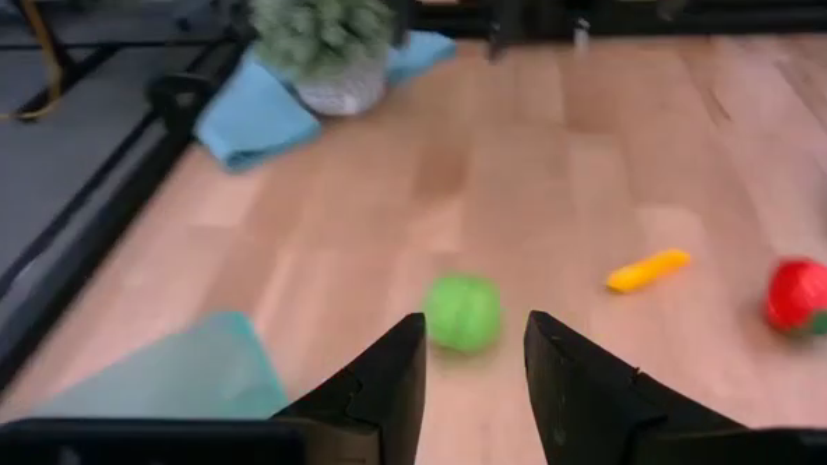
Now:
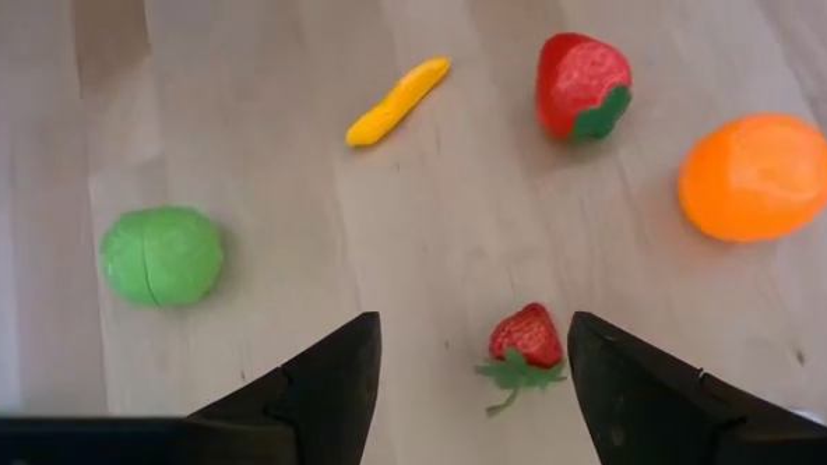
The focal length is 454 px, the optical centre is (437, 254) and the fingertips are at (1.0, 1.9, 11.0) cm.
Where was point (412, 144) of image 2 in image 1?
[653, 303]
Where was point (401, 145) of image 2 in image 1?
[644, 301]
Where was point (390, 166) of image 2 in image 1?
[635, 312]
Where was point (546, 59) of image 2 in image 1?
[782, 269]
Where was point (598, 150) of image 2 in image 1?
[814, 351]
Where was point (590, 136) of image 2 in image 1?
[814, 332]
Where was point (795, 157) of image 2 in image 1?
out of view
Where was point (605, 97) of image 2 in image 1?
out of view
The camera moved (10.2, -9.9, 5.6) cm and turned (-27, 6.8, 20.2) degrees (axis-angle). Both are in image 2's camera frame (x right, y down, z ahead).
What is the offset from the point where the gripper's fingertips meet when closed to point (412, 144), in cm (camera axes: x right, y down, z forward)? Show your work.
Same point in image 1: (653, 303)
Lens distortion: small
Without the rotation = (653, 303) rotated by (27, -6.8, -20.2) degrees = (573, 13)
Disparity in x = 573 - 412 = 161 px
Pixels from centre = 573 - 437 = 136 px
Depth = (focal length * move right - pixels from centre * move ahead) / disparity = (454 * 10.2 - 136 * 5.6) / 161 = (4630.8 - 761.6) / 161 = 3869.2 / 161 = 24.0 cm
Right of the camera = (x - centre x) * depth / focal length = (412 - 437) * 24.0 / 454 = -1.3 cm
Down from the camera = (y - centre y) * depth / focal length = (144 - 254) * 24.0 / 454 = -5.8 cm
Offset = (right, down, depth) - fingertips = (-1.3, -5.8, 24.0) - (1.0, 1.9, 11.0) = (-2.3, -7.7, 13.0) cm
Between the fingers? no
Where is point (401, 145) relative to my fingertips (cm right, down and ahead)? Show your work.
Same point in image 1: (644, 301)
Lens distortion: small
Without the rotation = (644, 301) rotated by (27, -6.8, -20.2) degrees = (564, 14)
Disparity in x = 564 - 401 = 163 px
Pixels from centre = 564 - 437 = 127 px
Depth = (focal length * move right - pixels from centre * move ahead) / disparity = (454 * 10.2 - 127 * 5.6) / 163 = (4630.8 - 711.2) / 163 = 3919.6 / 163 = 24.0 cm
Right of the camera = (x - centre x) * depth / focal length = (401 - 437) * 24.0 / 454 = -1.9 cm
Down from the camera = (y - centre y) * depth / focal length = (145 - 254) * 24.0 / 454 = -5.8 cm
Offset = (right, down, depth) - fingertips = (-1.9, -5.8, 24.0) - (1.0, 1.9, 11.0) = (-2.9, -7.7, 13.0) cm
Between the fingers? no
